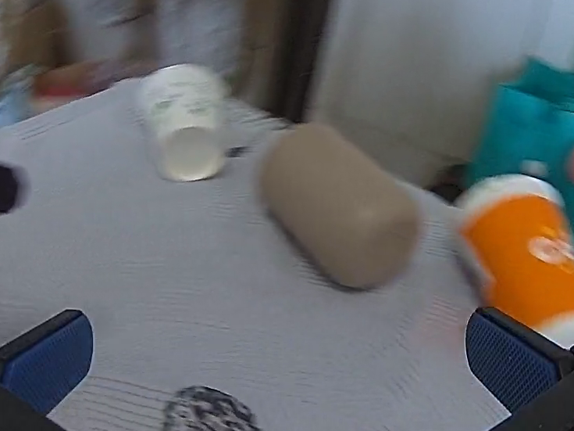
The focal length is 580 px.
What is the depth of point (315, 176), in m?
0.384
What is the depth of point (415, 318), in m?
0.371
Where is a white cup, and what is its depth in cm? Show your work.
Pixel: (185, 131)
Endpoints: (144, 123), (226, 122)
Span in pixels = sqrt((226 - 144)**2 + (123 - 122)**2) = 82 px
True span ~ 6.6 cm
Depth = focal length * true span / span in pixels = 580 * 6.6 / 82 = 46.7 cm
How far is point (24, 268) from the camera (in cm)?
33.3
